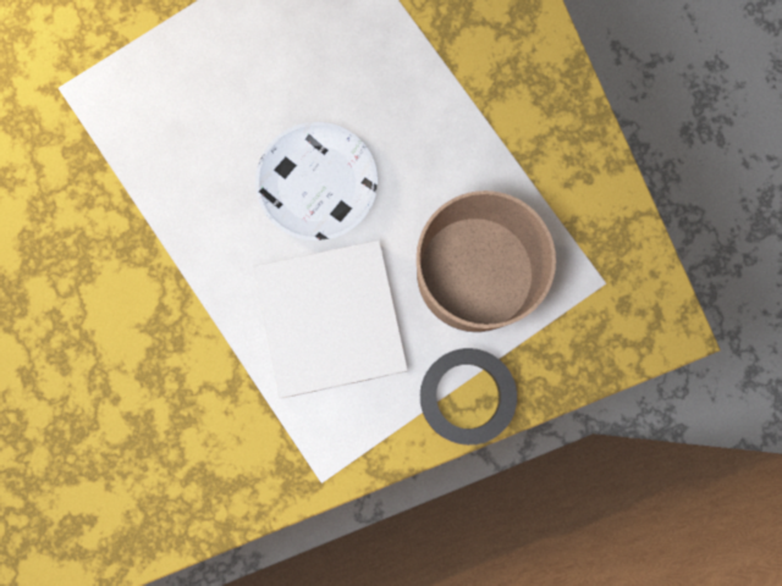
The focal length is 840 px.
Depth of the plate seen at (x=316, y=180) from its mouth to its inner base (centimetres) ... 1.2
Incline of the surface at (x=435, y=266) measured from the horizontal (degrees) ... 0
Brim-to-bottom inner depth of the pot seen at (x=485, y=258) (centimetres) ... 10.1
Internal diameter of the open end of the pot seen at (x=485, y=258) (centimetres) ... 14.6
